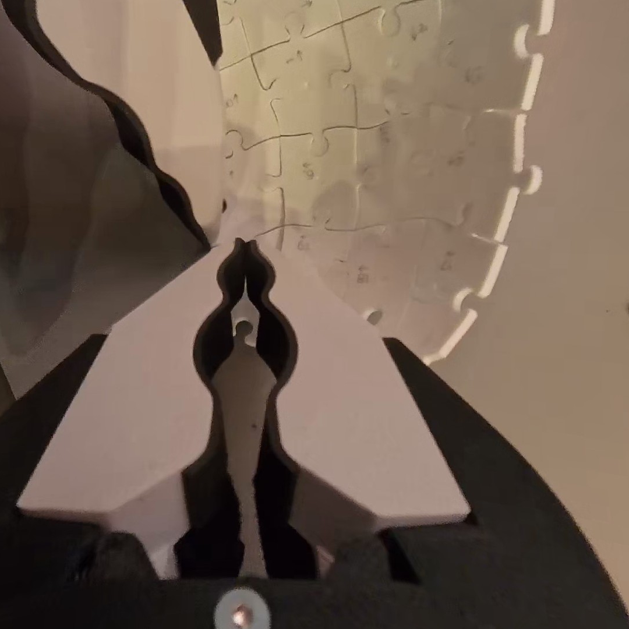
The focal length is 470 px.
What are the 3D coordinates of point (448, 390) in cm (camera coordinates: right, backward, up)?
(2.3, -9.0, -1.3)

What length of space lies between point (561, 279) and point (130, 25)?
0.517 ft

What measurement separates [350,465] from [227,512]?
0.09 meters

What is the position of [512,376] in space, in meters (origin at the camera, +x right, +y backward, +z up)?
(0.064, -0.173, -0.021)

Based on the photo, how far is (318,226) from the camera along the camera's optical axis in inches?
5.61

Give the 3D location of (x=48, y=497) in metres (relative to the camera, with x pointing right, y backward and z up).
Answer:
(-0.037, -0.061, -0.026)

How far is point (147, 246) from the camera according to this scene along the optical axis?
0.477 feet

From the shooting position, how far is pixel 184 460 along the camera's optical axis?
6.9 centimetres

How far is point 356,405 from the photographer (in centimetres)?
8.3

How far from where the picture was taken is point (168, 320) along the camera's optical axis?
3.80 inches

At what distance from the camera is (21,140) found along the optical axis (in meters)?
0.14

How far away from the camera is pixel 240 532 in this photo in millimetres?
149

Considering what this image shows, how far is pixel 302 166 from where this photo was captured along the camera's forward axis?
141 mm

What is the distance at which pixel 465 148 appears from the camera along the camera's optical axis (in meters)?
0.11
